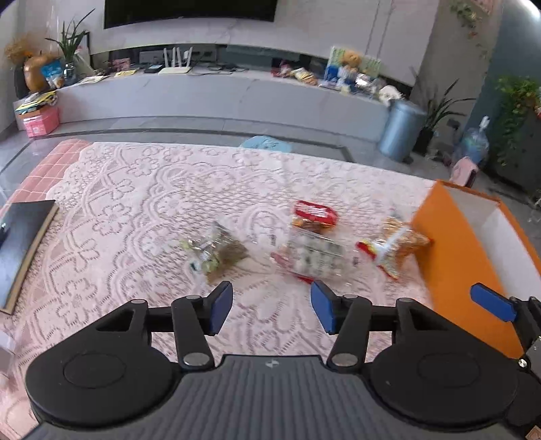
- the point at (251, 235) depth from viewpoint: 34 centimetres
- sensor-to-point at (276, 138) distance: 144 centimetres
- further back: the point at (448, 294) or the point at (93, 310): the point at (448, 294)
